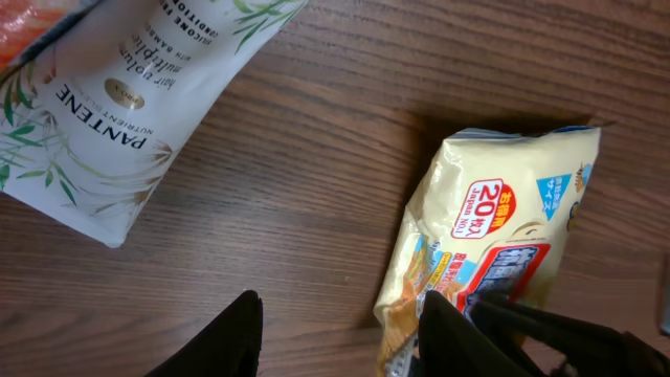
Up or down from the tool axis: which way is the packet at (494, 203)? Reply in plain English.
For pointing at the packet at (494, 203), the required vertical shift in gripper coordinates is down.

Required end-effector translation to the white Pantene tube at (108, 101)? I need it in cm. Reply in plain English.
The move is 7.7cm to the left, 4.9cm up and 4.5cm forward.

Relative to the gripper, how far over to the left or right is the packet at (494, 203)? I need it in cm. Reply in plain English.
9.1cm to the right to line up with the packet at (494, 203).

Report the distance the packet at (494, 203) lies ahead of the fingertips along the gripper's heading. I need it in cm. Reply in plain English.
I'd say 10.0cm.

